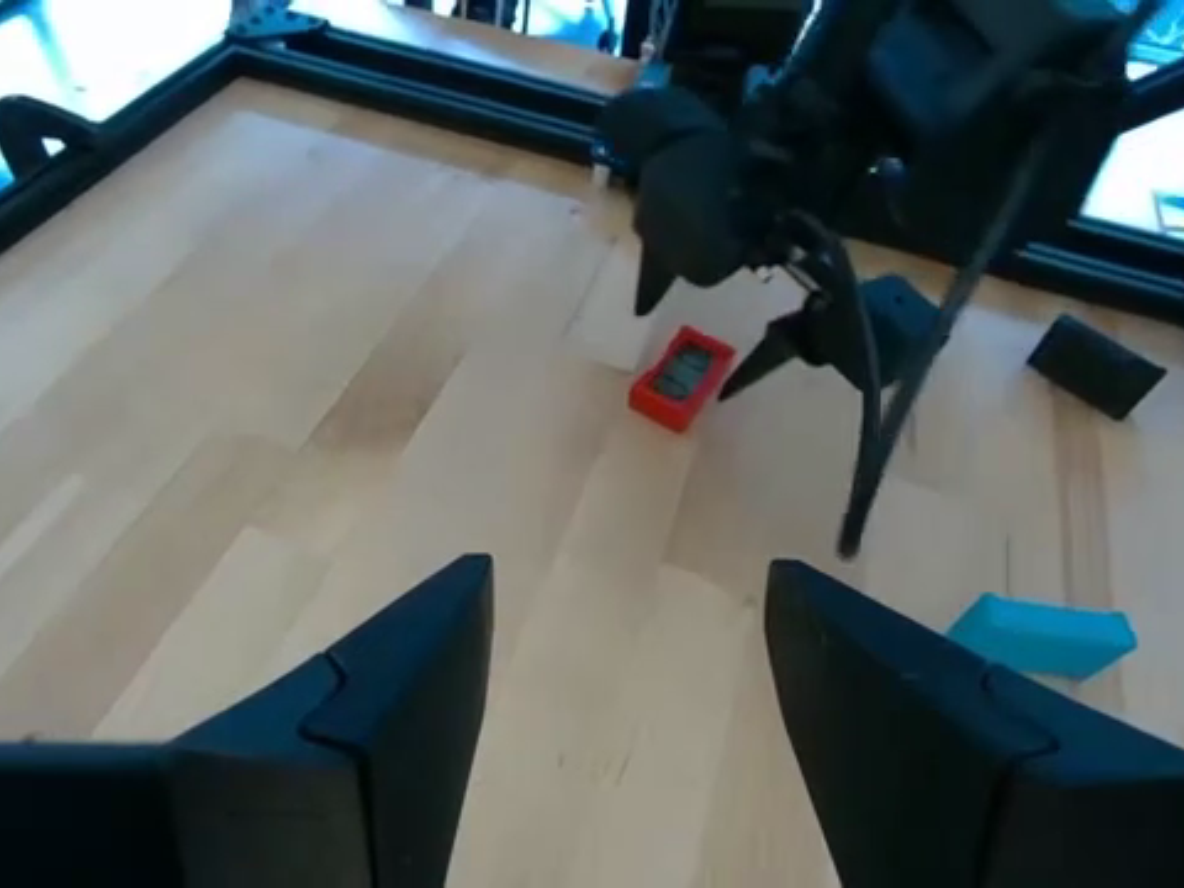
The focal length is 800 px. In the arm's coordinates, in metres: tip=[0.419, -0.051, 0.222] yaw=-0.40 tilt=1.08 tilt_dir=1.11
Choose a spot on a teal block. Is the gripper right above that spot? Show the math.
Teal block: at (1047, 640)
Where the gripper would land: below the image
Offset right in the image ≈ 0.221 m
Offset up in the image ≈ 0.106 m
Image right, in the arm's axes = (cos(yaw), sin(yaw)) = (cos(-0.40), sin(-0.40)) = (0.921, -0.389)
Image up, in the arm's axes = (-sin(yaw), cos(yaw)) = (0.389, 0.921)
Move = offset right · image right + offset up · image up = 0.221 · (0.921, -0.389) + 0.106 · (0.389, 0.921) = (0.245, 0.012) m
Target = tip + move = (0.419, -0.051) + (0.245, 0.012) = (0.664, -0.039) m
Length of the move = √(0.245² + 0.012²) = 0.245 m
Lined up (within 0.02 m)? 0.245 ≥ 0.02, so no
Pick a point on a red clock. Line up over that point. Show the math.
Red clock: at (679, 383)
Where the gripper would land: below the image
Offset right in the image ≈ 0.081 m
Offset up in the image ≈ 0.260 m
Image right, in the arm's axes = (cos(yaw), sin(yaw)) = (cos(-0.40), sin(-0.40)) = (0.921, -0.389)
Image up, in the arm's axes = (-sin(yaw), cos(yaw)) = (0.389, 0.921)
Move = offset right · image right + offset up · image up = 0.081 · (0.921, -0.389) + 0.260 · (0.389, 0.921) = (0.176, 0.208) m
Target = tip + move = (0.419, -0.051) + (0.176, 0.208) = (0.595, 0.157) m
Length of the move = √(0.176² + 0.208²) = 0.272 m
Lined up before the move (within 0.02 m)? 0.272 ≥ 0.02, so no
